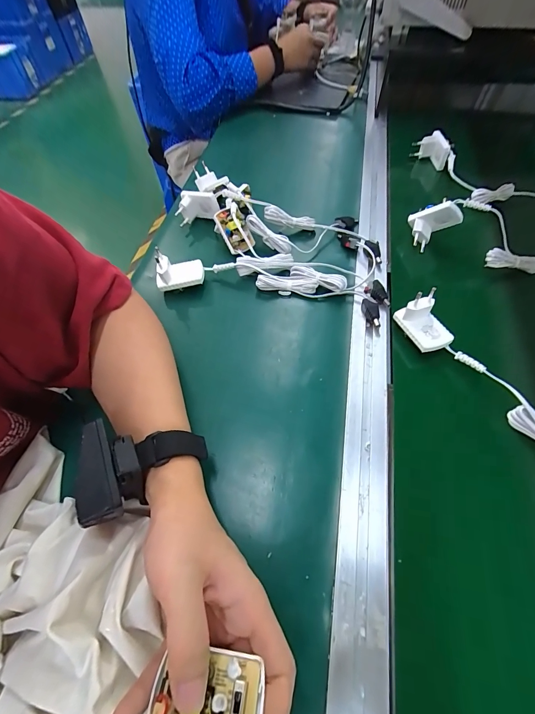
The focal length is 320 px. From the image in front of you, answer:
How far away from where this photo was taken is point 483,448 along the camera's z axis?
39.4cm

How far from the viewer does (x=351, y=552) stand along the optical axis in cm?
26.2

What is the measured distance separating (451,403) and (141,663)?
15.04 inches

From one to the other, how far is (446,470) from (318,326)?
25.6 centimetres

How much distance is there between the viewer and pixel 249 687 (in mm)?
175

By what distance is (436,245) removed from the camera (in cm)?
46.9

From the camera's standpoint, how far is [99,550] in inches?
8.89

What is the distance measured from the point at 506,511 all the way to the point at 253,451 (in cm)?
33.2

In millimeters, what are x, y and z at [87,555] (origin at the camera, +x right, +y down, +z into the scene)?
(-124, 136, 220)

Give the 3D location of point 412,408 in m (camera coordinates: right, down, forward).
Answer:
(0.187, 0.066, 0.412)

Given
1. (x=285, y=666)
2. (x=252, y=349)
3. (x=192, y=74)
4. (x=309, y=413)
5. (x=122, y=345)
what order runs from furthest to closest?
(x=192, y=74) → (x=252, y=349) → (x=309, y=413) → (x=122, y=345) → (x=285, y=666)

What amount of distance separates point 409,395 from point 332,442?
0.15 meters

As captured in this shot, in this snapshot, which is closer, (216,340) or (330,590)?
(330,590)

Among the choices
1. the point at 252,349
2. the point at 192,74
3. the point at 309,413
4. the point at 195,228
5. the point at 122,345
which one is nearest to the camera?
the point at 122,345

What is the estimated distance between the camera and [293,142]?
2.329 ft

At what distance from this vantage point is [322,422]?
0.32 metres

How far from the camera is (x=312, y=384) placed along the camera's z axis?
343 millimetres

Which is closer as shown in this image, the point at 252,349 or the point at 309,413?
the point at 309,413

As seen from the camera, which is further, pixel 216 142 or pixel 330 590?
pixel 216 142

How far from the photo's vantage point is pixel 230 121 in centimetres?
72.2

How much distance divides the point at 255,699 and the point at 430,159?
723 mm

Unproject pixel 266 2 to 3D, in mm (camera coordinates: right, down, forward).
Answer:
(-3, -1166, 1053)

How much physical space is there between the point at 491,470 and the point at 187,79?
87.7 centimetres
